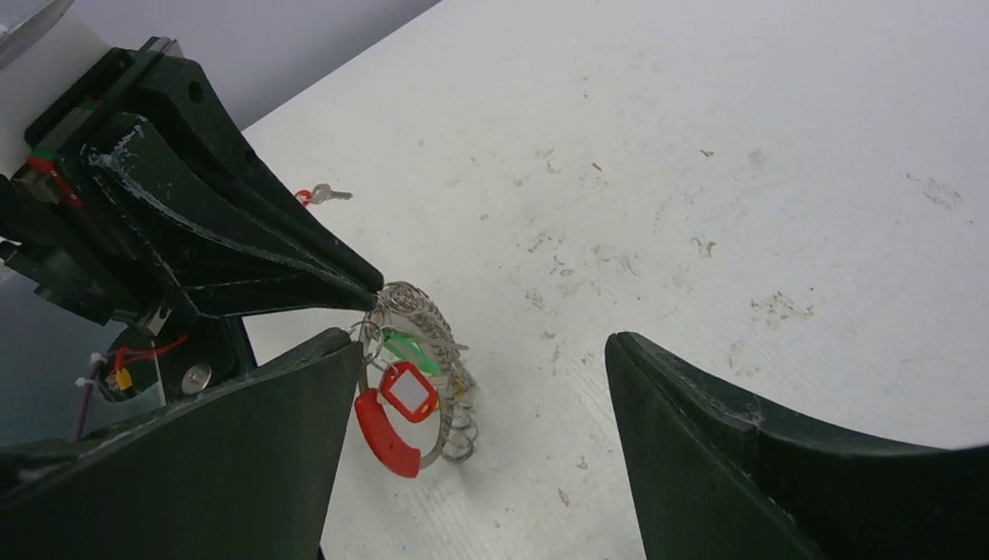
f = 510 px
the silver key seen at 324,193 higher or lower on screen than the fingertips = higher
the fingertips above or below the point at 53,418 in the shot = above
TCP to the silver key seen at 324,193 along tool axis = 34 cm
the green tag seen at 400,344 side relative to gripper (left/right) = left
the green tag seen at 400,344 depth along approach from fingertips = 6 cm
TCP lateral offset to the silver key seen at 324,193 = left by 17 cm
